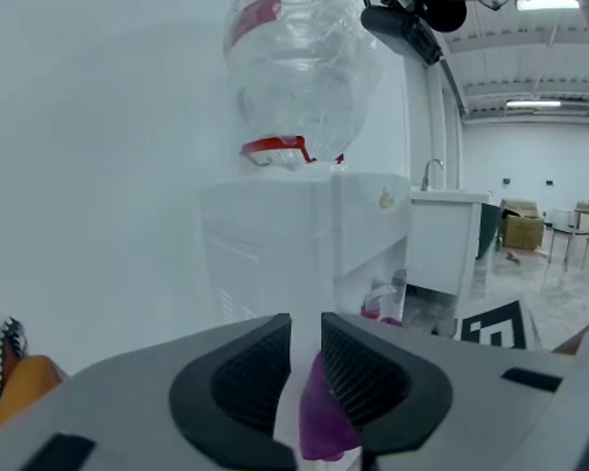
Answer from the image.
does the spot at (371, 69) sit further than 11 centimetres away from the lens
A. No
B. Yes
B
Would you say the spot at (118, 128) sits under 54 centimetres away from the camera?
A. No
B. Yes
B
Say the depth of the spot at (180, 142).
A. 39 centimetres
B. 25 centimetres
A
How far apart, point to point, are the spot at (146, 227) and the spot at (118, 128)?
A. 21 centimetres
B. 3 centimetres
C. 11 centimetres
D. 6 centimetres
A
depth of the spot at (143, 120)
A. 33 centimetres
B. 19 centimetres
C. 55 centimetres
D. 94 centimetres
A
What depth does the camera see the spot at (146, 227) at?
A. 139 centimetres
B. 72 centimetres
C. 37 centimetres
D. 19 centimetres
C
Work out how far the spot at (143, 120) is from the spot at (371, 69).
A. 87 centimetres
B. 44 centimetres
B
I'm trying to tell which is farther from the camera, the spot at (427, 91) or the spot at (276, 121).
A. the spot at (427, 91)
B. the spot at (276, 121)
A
